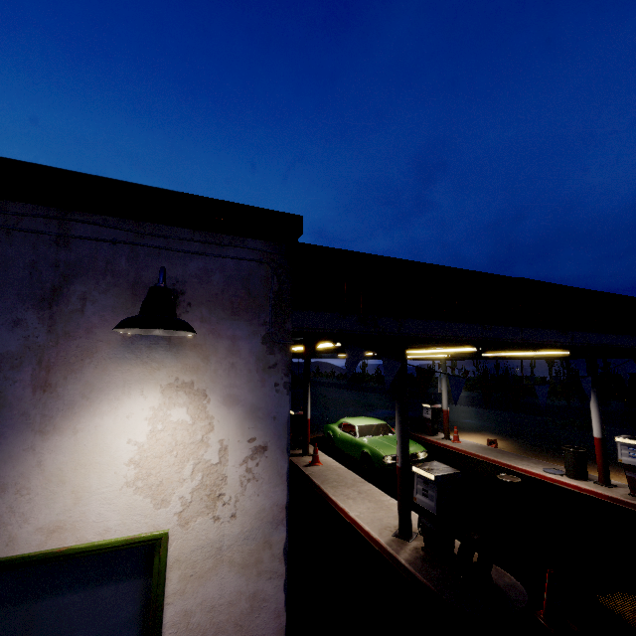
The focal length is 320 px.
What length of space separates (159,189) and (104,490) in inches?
86.6

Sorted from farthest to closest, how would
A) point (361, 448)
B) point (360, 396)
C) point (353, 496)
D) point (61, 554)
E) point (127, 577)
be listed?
point (360, 396)
point (361, 448)
point (353, 496)
point (127, 577)
point (61, 554)

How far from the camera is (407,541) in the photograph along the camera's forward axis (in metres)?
6.39

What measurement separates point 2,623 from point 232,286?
99.9 inches

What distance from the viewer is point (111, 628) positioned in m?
2.12

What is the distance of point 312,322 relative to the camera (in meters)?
2.90

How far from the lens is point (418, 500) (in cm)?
616

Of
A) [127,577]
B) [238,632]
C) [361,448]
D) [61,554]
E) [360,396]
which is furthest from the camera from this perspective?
[360,396]

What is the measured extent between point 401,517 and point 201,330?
20.7ft

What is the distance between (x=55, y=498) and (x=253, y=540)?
4.57ft

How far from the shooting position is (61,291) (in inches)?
86.9

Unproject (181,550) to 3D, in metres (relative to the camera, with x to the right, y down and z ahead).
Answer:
(-0.98, 1.67, 2.29)

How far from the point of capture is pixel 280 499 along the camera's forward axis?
2.60 metres

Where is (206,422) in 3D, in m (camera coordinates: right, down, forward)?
(-0.86, 0.81, 2.46)

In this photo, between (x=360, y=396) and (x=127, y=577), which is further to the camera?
(x=360, y=396)

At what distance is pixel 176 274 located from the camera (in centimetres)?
251

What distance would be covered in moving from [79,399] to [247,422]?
1.17 meters

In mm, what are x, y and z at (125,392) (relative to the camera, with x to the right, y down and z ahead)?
(-1377, 530, 2277)

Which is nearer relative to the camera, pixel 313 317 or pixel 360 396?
pixel 313 317

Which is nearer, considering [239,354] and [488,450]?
[239,354]

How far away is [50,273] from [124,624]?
244 centimetres

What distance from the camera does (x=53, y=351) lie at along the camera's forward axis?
7.05ft

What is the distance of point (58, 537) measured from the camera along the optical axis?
2035 mm
